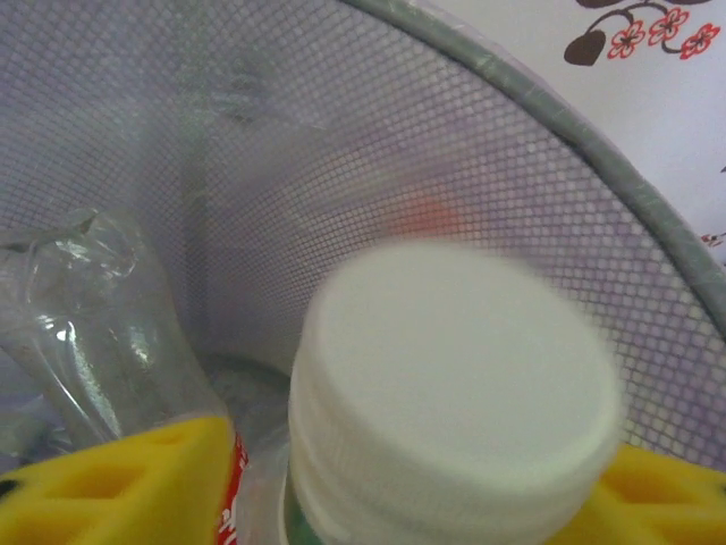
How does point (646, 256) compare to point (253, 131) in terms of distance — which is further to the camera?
point (253, 131)

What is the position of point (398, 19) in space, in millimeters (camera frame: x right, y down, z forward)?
(12, -87, 152)

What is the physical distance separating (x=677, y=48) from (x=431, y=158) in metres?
0.192

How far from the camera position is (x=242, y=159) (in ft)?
0.659

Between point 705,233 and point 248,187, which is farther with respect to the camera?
point 705,233

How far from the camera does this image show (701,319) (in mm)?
118

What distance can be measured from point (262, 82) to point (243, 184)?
0.050 metres

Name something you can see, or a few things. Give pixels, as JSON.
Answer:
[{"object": "white-capped clear plastic bottle", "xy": [454, 386]}]

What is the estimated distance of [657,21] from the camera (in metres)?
0.232

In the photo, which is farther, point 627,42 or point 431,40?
point 627,42

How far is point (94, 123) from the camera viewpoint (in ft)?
0.536

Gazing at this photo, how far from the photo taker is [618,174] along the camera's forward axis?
130 mm

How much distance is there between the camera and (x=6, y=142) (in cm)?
15.1

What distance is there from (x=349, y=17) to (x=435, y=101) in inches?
1.64

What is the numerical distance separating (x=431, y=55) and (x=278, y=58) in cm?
5.9

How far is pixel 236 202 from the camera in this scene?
21.5 cm

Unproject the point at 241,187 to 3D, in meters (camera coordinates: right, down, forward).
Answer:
(-0.058, -0.040, 0.210)

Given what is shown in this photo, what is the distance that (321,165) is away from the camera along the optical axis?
198mm
